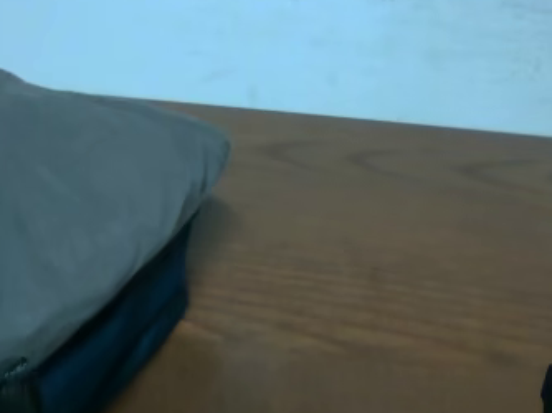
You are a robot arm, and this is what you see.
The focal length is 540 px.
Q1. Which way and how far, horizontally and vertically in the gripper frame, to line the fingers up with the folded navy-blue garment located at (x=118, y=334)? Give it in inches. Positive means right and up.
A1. -3.2, -3.7

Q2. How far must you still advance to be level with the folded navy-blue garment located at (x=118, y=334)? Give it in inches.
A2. 4.8

